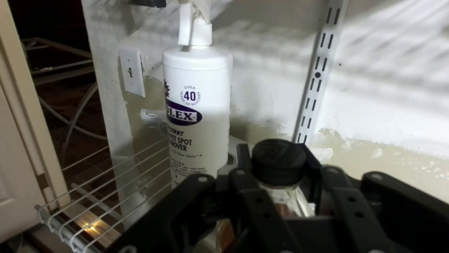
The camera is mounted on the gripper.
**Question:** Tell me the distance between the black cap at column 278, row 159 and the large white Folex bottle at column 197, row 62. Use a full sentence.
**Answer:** The distance of the black cap at column 278, row 159 from the large white Folex bottle at column 197, row 62 is about 15.7 cm.

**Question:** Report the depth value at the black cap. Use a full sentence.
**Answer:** In camera coordinates, the black cap has a depth of 14.6 cm.

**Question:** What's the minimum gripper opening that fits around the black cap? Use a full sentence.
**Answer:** A grasp on the black cap requires a jaw opening of about 2.8 cm.

